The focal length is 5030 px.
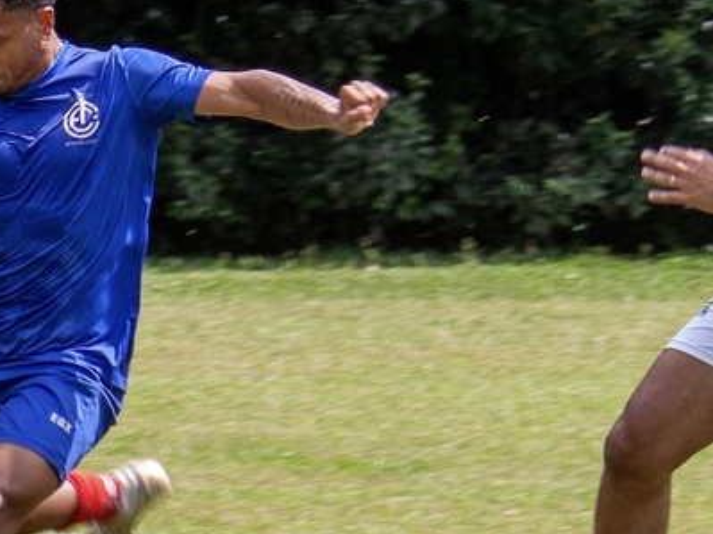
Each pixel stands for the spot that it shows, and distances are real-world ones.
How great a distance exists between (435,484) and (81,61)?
6.73m

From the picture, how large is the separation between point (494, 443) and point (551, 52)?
17804mm

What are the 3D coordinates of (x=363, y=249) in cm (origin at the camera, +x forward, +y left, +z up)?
(3793, -5, 13)

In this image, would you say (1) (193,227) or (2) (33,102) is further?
(1) (193,227)

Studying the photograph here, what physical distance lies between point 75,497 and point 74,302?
183 centimetres

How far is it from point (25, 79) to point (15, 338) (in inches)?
25.0

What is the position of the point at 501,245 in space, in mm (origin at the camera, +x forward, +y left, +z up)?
(38725, -1111, 164)

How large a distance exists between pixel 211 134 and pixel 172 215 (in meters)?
0.70

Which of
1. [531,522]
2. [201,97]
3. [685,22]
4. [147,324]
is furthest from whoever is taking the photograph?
[685,22]

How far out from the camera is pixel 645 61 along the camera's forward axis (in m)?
37.6

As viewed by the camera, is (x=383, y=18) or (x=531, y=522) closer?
(x=531, y=522)

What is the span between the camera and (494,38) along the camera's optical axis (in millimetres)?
38514

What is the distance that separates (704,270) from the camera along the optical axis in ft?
109

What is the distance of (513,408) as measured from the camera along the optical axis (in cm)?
2257

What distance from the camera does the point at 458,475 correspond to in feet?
63.5

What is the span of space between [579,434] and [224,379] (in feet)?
11.5

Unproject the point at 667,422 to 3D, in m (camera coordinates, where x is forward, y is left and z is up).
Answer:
(11.32, -0.70, -0.35)

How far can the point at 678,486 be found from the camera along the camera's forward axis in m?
19.0

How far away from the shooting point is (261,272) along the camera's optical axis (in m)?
33.9

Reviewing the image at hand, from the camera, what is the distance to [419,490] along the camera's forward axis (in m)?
18.8

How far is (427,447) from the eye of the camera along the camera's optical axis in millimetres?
20628

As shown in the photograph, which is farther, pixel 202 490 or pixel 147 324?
pixel 147 324

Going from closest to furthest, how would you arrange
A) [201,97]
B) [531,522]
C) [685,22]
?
[201,97], [531,522], [685,22]
